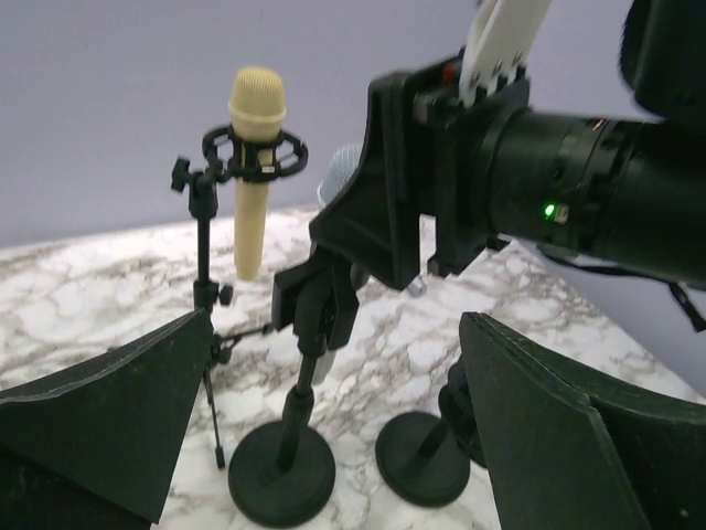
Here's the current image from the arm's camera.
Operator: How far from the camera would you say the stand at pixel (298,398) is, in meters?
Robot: 0.358
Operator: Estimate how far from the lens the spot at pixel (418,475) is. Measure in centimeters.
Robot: 46.7
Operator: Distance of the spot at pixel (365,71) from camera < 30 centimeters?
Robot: Nope
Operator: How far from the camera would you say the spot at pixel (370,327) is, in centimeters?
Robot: 63.2
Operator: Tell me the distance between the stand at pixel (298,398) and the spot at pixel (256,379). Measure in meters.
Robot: 0.187
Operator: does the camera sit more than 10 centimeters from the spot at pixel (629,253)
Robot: Yep
